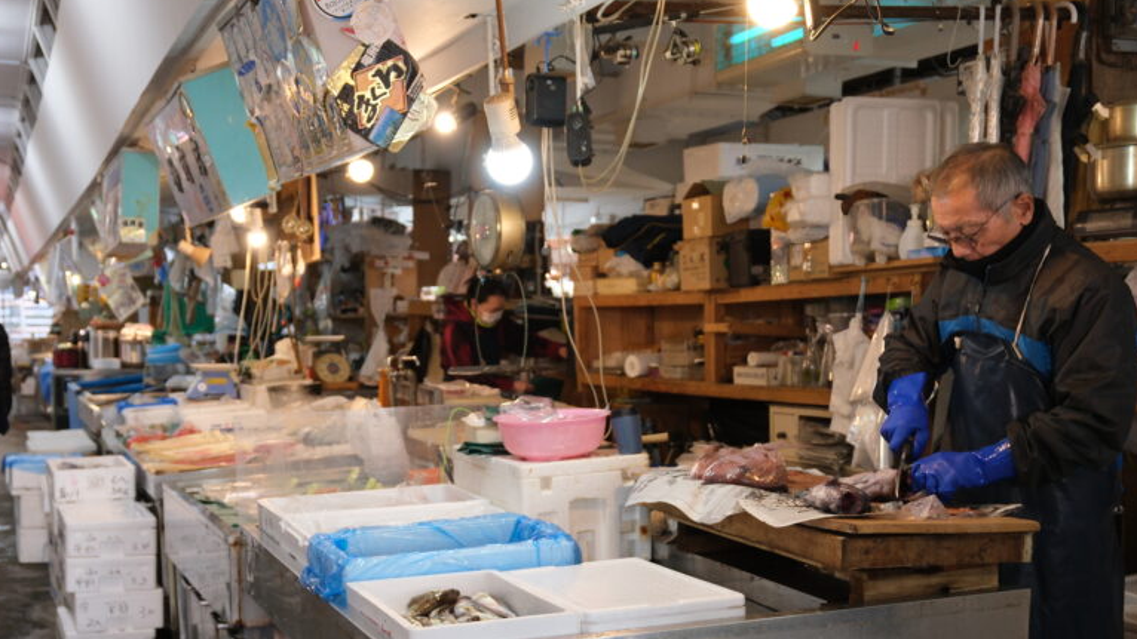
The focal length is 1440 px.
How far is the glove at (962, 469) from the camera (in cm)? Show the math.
Edges: (908, 481), (1014, 462)
Actual size ~ 22.7 cm
Size in pixels = sqrt((1014 - 908)**2 + (481 - 462)**2) = 108 px
Distance = focal length * actual size / size in pixels = 1440 * 22.7 / 108 = 302.7 cm
